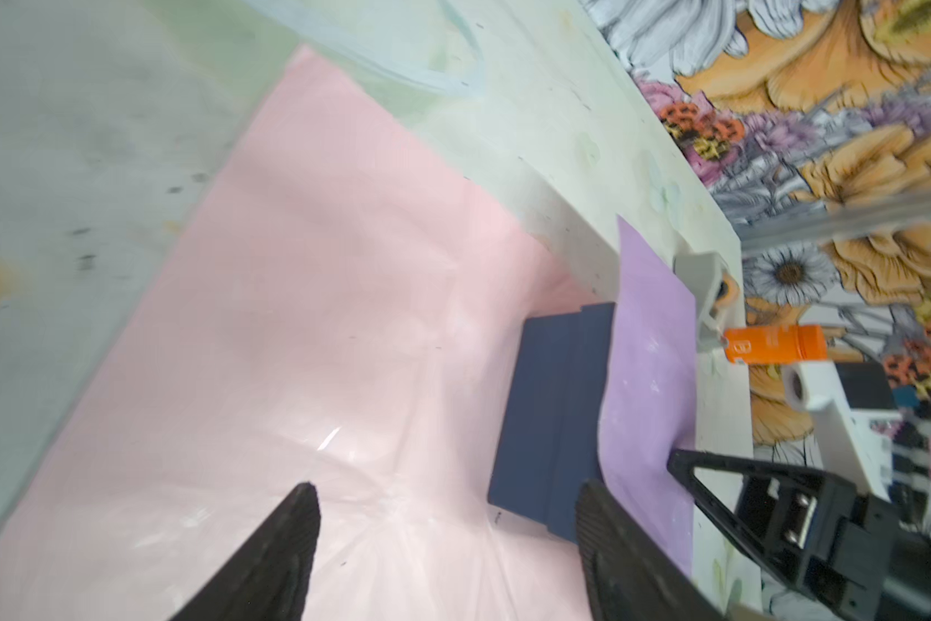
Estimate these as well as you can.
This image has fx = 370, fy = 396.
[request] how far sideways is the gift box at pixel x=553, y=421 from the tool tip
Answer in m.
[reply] right by 0.068
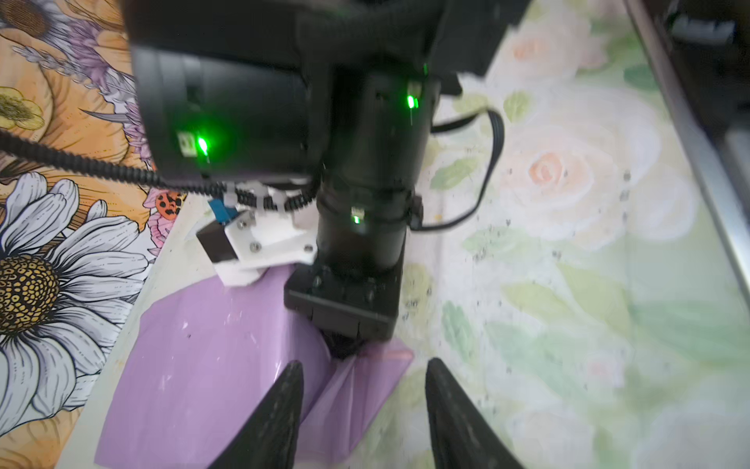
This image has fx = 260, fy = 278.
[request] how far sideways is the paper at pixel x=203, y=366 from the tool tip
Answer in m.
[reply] left by 0.125
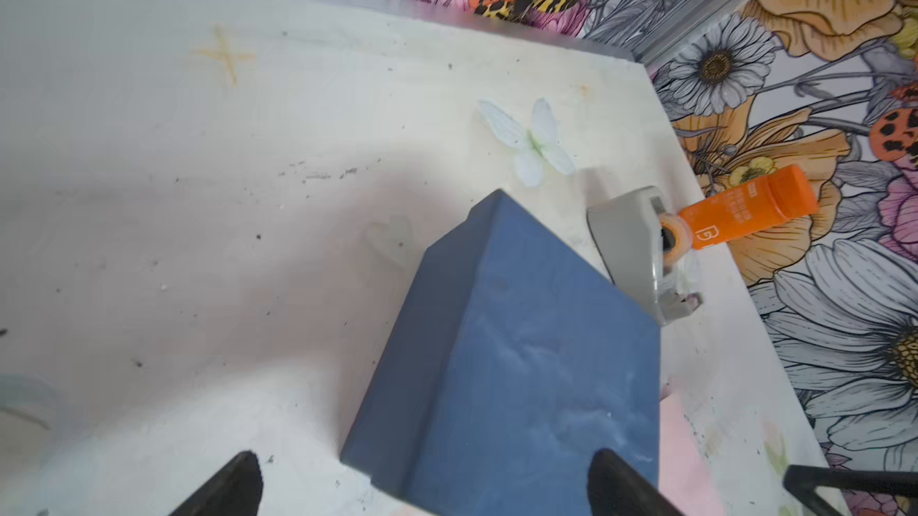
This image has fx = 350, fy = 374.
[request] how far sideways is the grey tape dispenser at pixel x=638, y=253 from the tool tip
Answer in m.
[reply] right by 0.189
